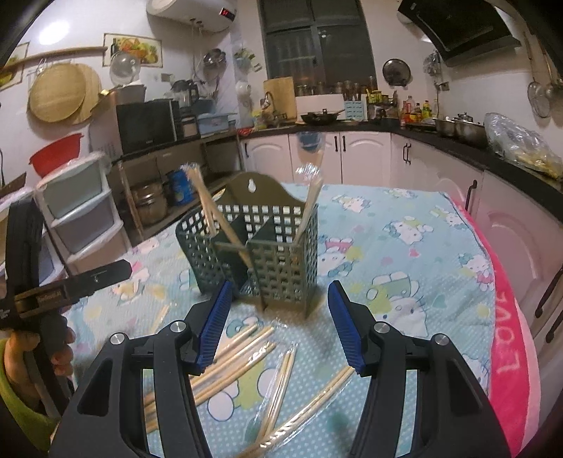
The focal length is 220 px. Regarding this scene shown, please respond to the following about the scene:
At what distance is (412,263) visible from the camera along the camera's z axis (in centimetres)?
30.1

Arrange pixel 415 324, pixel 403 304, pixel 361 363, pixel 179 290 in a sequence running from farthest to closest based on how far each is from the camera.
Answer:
pixel 179 290 → pixel 403 304 → pixel 415 324 → pixel 361 363

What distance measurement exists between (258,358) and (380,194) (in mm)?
553

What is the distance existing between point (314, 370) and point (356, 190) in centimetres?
55.1

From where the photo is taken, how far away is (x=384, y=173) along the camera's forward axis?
153.3cm

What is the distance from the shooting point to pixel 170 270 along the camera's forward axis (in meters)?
0.374

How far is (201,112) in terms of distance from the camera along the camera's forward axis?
146.8cm

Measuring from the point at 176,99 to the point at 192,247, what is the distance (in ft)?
4.332

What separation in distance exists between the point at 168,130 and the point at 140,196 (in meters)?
0.413

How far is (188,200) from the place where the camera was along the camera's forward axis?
1194 mm

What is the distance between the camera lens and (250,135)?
168.4cm

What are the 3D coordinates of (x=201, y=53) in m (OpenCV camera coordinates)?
(-0.755, -1.722, 1.457)

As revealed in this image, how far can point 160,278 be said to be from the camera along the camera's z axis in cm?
35.3

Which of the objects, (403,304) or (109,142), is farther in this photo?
(109,142)

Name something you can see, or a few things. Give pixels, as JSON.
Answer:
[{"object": "pink towel", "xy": [507, 352]}]

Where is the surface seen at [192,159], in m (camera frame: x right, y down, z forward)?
(-0.761, -0.632, 1.709)

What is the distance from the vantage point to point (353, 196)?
579 mm

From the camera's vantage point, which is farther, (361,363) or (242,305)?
(242,305)
